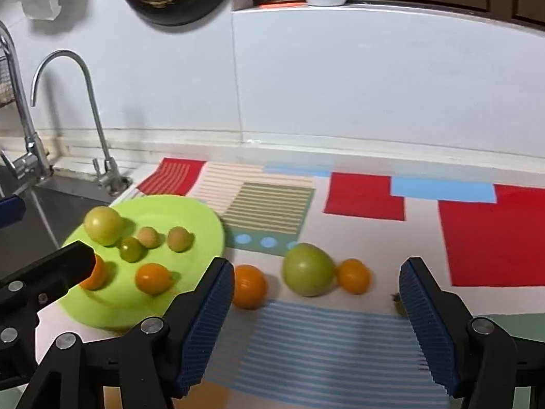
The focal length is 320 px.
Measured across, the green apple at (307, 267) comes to 5.0cm.
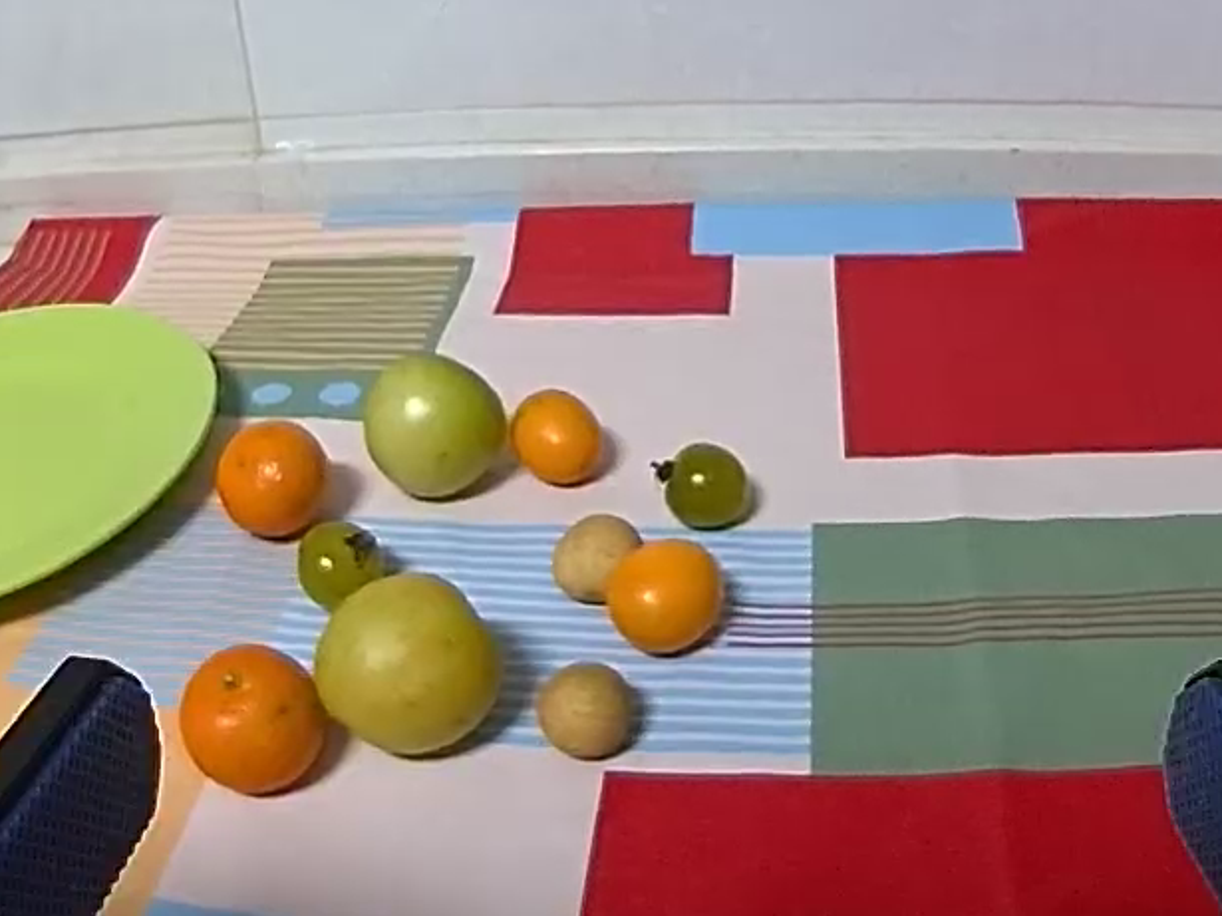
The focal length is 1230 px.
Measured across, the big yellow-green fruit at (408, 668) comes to 4.9cm.
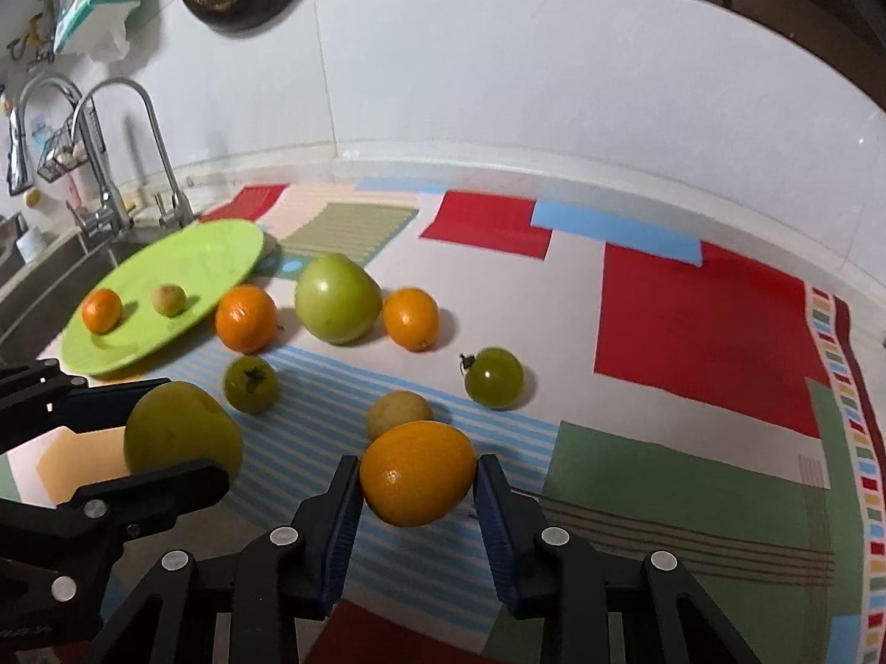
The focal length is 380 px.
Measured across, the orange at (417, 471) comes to 3.6cm.
